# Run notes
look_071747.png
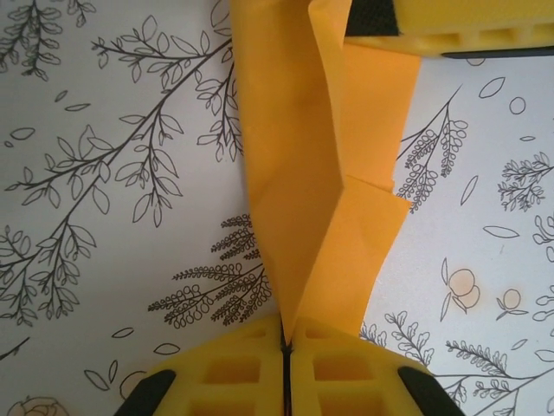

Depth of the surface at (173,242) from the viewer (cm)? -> 9.0
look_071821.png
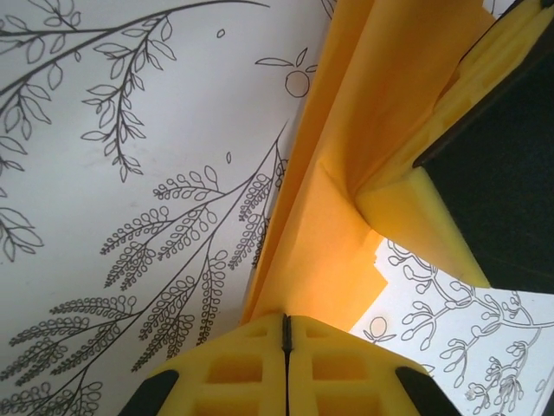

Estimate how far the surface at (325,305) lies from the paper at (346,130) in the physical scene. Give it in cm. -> 5.2
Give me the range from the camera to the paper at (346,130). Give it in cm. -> 10.0
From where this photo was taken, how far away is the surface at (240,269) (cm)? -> 9.3
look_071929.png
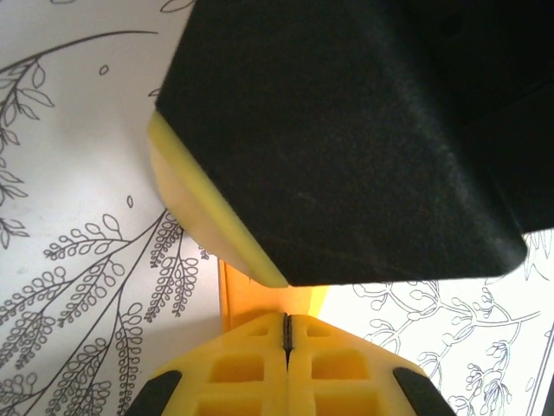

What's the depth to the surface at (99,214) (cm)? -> 8.2
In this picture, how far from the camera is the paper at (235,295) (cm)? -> 9.2
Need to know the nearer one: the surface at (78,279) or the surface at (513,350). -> surface at (78,279)
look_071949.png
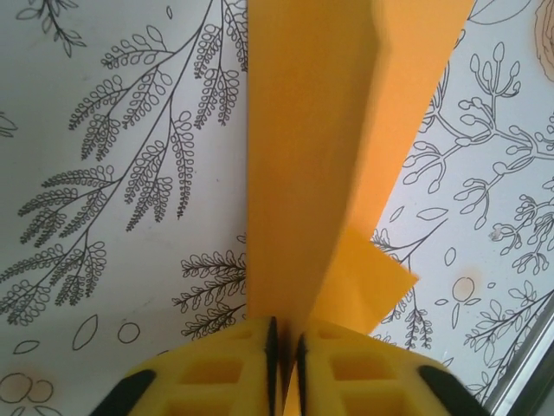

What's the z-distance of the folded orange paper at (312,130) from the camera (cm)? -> 9.2
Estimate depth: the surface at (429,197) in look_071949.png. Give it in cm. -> 11.1
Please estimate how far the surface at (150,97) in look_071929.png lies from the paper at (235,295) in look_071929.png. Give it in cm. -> 5.8
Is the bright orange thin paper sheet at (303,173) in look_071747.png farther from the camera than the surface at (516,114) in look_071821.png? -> yes
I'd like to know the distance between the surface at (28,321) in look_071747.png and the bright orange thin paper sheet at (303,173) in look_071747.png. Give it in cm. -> 7.9
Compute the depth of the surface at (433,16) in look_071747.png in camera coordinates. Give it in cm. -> 7.7
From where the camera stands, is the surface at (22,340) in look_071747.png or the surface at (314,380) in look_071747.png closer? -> surface at (314,380) in look_071747.png
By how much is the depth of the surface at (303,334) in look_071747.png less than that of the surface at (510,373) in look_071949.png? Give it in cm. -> 5.0
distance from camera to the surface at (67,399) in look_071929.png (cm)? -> 7.5
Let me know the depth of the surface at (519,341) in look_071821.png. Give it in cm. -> 13.9
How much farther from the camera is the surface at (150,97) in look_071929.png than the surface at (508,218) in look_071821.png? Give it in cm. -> 2.4
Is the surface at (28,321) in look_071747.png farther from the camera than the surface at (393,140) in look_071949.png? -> no
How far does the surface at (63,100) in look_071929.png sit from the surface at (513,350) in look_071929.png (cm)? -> 17.4
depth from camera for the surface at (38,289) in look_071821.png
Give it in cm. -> 7.5
